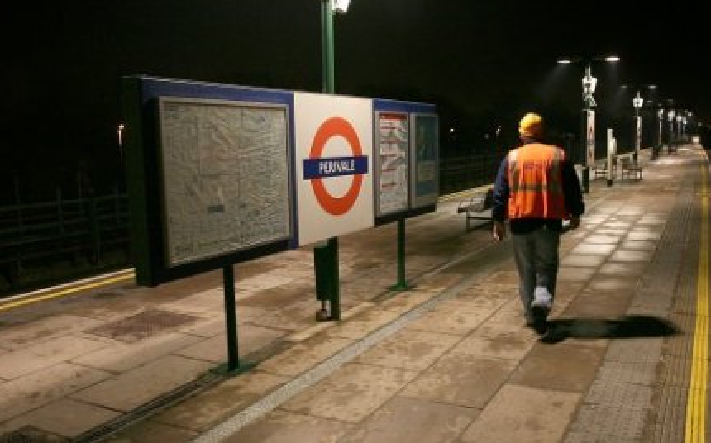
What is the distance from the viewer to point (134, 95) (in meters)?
4.66

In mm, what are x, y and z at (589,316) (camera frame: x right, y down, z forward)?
(2804, 1145, 7062)

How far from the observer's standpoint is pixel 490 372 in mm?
5511

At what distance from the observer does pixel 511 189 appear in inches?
245

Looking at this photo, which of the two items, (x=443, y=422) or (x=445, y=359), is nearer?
(x=443, y=422)

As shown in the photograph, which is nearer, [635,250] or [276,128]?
[276,128]

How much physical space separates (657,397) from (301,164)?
12.9 ft

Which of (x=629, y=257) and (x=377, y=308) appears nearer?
(x=377, y=308)

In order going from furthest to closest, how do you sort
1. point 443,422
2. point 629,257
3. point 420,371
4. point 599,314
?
point 629,257 > point 599,314 > point 420,371 > point 443,422

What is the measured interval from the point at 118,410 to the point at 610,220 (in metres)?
12.9

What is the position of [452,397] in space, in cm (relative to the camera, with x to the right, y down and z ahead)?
(82, 147, 505)

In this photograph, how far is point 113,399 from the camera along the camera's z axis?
5.57 m

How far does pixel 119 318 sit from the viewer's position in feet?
26.3

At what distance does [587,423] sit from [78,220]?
9677 mm

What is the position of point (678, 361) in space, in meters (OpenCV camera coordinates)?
(3.04, 1.32, 5.43)

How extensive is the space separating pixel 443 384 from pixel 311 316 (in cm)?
278

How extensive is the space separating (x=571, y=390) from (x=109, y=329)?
5.26m

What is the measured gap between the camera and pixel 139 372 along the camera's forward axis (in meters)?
6.14

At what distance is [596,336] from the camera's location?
20.8 feet

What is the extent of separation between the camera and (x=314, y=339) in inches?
268

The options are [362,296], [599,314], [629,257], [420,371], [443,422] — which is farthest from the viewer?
[629,257]

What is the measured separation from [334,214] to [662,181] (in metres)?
24.7

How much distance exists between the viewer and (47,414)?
5361 millimetres
